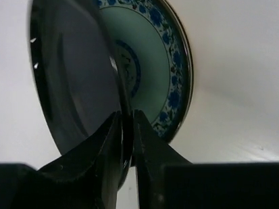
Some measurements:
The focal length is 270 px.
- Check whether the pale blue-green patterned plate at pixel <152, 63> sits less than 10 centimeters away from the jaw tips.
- yes
